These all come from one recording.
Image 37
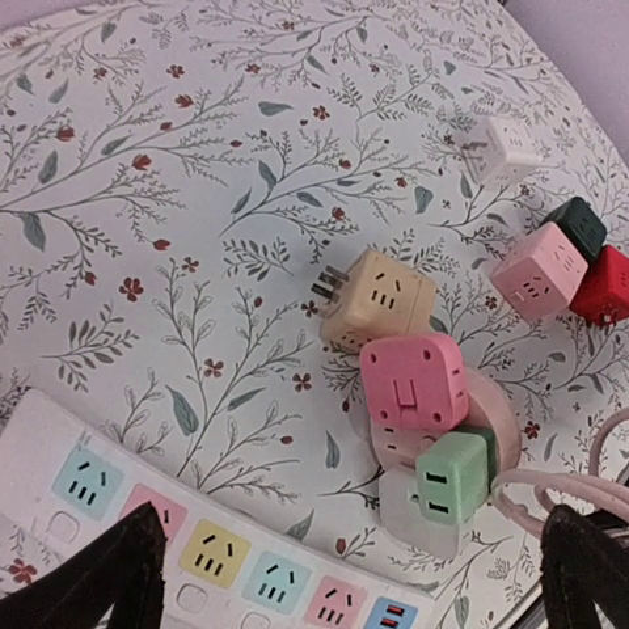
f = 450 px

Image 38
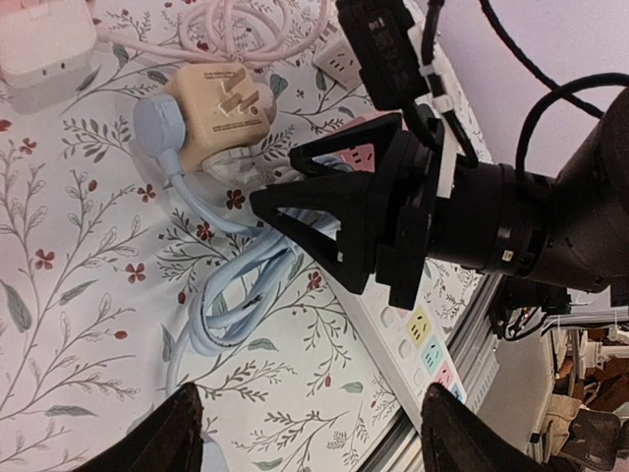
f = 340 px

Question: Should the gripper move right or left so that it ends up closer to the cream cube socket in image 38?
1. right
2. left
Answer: 2

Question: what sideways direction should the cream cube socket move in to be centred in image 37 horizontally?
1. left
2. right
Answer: 1

